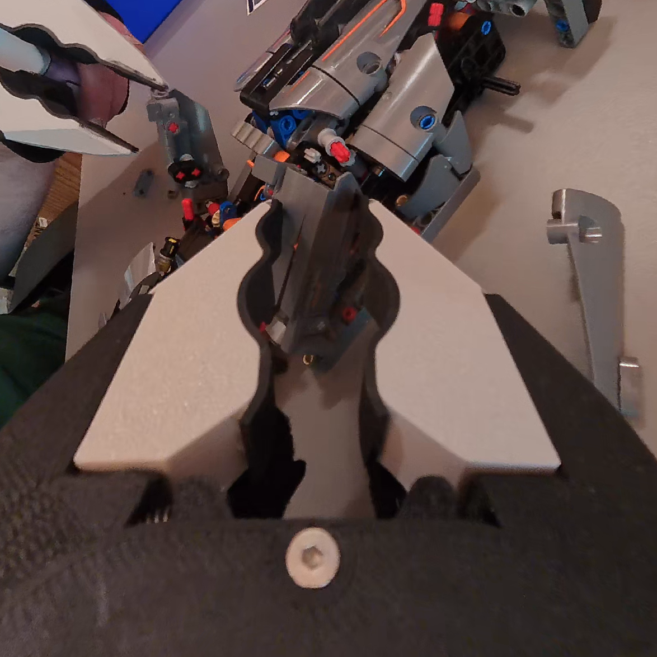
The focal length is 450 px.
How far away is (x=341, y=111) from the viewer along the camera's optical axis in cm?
13.7

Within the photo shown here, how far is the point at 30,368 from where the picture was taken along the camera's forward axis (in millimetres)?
331

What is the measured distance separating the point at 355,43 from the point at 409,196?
0.06 m

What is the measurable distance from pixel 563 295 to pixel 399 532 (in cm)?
11.5

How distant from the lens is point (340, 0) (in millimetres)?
143

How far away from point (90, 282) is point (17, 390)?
0.291ft

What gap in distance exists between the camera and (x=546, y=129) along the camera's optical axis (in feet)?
0.52

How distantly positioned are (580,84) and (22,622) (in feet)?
0.65

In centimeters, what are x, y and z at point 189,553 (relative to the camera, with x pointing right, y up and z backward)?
(-1.5, -2.4, -5.5)

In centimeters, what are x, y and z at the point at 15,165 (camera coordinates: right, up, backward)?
(-24.3, 12.9, -32.8)

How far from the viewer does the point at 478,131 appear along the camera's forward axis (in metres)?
0.17

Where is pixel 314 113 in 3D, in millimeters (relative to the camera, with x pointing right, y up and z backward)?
(-4, 75, -142)

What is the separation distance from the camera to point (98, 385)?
0.08 meters

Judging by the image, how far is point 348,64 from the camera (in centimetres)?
13.6

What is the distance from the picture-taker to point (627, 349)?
13.3 cm

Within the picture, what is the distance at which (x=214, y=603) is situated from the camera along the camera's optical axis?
0.05 meters
